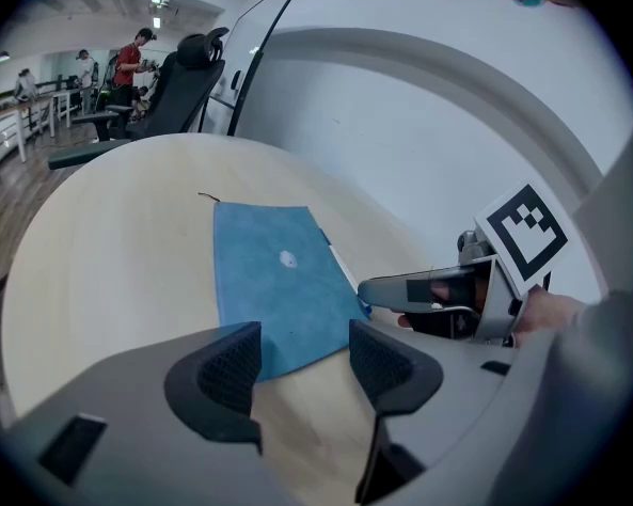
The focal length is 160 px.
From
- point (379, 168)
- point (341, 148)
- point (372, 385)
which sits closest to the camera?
point (372, 385)

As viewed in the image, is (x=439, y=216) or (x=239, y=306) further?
(x=439, y=216)

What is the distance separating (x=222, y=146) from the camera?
0.38 metres

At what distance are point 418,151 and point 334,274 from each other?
749mm

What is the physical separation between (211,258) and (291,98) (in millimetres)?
1356

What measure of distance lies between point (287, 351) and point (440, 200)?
2.610ft

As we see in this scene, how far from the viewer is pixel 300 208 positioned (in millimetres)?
288

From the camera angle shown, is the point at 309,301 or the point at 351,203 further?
the point at 351,203

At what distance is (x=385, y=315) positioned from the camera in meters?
0.22

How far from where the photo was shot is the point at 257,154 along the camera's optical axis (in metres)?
0.46

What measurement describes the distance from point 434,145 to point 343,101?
22.05 inches

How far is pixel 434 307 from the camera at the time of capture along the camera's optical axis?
11.3 centimetres

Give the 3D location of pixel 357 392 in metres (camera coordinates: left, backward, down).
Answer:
(-0.042, -0.131, 0.138)

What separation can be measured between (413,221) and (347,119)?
0.66 metres

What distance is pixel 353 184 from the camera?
0.82 m

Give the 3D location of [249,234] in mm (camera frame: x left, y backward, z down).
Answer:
(84, -190, -23)

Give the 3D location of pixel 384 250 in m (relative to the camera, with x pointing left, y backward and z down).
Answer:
(-0.166, -0.378, -0.006)

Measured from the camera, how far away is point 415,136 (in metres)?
0.57

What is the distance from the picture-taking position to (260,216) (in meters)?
0.23

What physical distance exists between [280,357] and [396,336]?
0.312 feet

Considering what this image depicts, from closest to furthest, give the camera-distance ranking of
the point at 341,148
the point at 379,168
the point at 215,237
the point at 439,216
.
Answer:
1. the point at 215,237
2. the point at 439,216
3. the point at 379,168
4. the point at 341,148

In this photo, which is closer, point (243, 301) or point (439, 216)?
point (243, 301)

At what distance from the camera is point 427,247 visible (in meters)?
0.67
